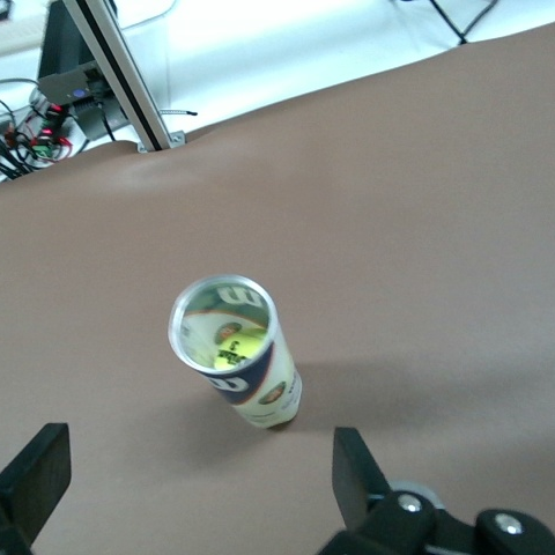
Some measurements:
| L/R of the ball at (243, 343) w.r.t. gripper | right |
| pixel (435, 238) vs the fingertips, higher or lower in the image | higher |
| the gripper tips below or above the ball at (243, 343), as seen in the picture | below |
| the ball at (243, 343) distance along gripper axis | 20.1 centimeters |
